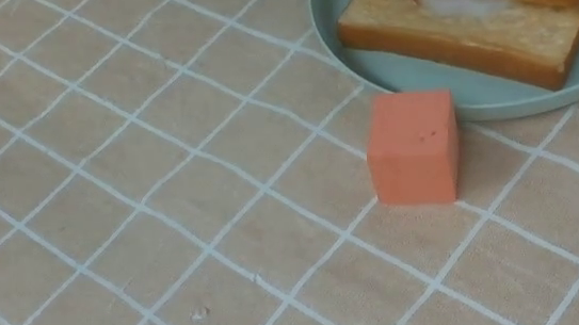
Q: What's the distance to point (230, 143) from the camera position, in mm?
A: 480 mm
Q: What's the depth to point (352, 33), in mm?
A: 489 mm
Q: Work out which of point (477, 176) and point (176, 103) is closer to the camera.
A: point (477, 176)
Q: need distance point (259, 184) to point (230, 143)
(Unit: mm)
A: 33 mm
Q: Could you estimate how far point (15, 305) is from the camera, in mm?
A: 446 mm
